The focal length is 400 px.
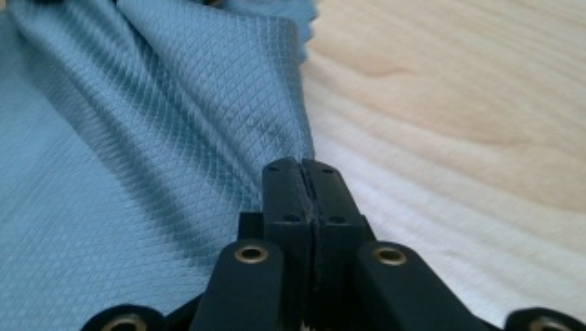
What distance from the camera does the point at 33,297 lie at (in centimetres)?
10.3

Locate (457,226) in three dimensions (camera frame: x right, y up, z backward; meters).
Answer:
(0.051, -0.019, -0.127)

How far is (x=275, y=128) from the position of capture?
0.365 feet

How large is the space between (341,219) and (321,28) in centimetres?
12.3

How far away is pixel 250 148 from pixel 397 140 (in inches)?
2.36

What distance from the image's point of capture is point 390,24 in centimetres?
17.9

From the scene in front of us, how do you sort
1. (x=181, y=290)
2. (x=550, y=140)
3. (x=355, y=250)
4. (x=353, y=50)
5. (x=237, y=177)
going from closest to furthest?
(x=355, y=250), (x=181, y=290), (x=237, y=177), (x=550, y=140), (x=353, y=50)

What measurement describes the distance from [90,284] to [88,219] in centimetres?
2.5

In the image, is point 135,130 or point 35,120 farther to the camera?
point 35,120

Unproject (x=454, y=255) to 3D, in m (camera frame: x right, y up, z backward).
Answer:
(0.048, -0.027, -0.122)

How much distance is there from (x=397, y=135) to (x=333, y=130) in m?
0.02

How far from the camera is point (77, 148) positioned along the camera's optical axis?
14.5 cm

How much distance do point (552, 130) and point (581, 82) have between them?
1.08 inches

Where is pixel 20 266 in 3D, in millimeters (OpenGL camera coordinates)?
(-81, -30, -110)

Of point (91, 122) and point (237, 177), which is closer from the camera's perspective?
point (237, 177)

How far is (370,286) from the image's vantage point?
0.217ft

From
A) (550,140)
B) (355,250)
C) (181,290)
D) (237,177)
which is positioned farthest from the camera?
(550,140)

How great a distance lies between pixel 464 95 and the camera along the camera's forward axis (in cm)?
15.6

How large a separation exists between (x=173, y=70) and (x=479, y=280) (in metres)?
0.12

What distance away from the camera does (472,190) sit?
0.13m

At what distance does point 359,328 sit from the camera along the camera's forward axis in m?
0.07

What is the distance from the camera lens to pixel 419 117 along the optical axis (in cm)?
15.1
